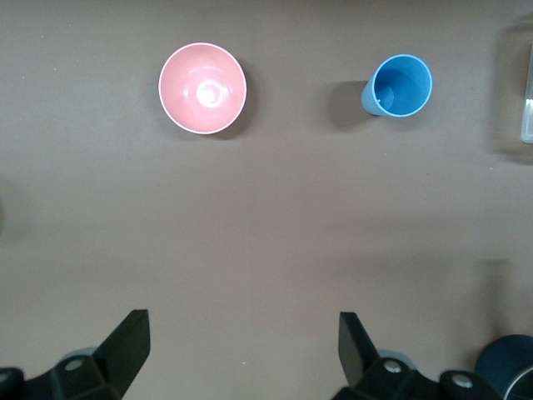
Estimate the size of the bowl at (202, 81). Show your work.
True span ≈ 13.8 cm
Edges: (202, 42), (202, 133)
Span in pixels = 133 - 42 = 91 px
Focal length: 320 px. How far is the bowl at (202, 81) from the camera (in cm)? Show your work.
Depth = focal length · true span / span in pixels = 320 · 13.8 / 91 = 48.5 cm
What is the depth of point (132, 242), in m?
0.58
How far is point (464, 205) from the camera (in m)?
0.56
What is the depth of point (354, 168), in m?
0.56
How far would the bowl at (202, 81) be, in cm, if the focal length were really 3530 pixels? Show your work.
Depth = focal length · true span / span in pixels = 3530 · 13.8 / 91 = 535.3 cm
